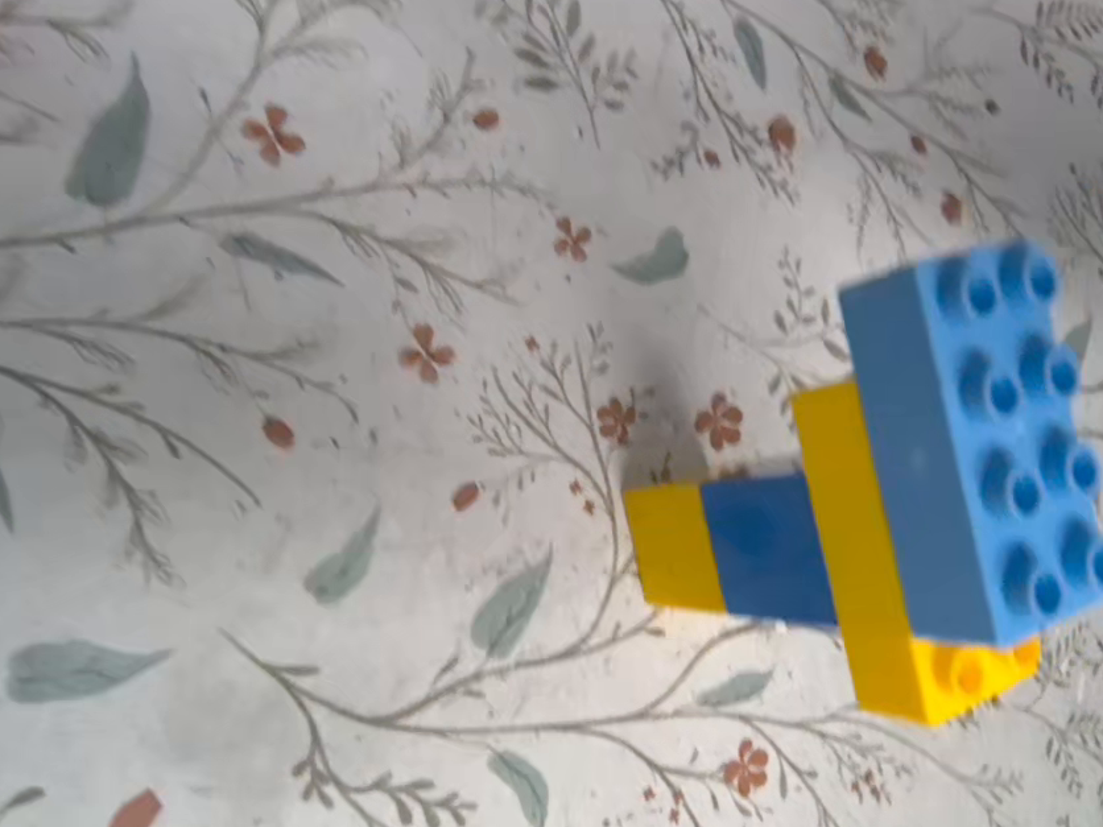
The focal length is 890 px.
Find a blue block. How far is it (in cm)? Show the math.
Pixel: (966, 373)
Edges: (877, 474), (1074, 430)
Span in pixels = sqrt((1074 - 877)**2 + (474 - 430)**2) = 202 px
Real span ~ 3.5 cm
Depth = focal length * real span / span in pixels = 890 * 3.5 / 202 = 15.4 cm
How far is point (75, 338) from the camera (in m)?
0.197
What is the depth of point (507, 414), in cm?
23.9
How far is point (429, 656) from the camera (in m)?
0.224
